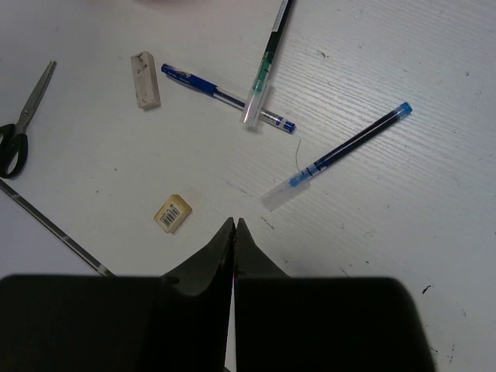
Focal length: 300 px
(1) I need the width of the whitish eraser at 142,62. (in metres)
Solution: Approximately 0.023 m.
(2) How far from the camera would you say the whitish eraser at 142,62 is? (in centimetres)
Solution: Around 30.4 cm.
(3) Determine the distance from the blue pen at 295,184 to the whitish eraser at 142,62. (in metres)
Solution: The distance is about 0.197 m.
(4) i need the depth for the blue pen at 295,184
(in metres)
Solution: I'd say 0.263 m.
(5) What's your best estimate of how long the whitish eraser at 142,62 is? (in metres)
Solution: around 0.057 m
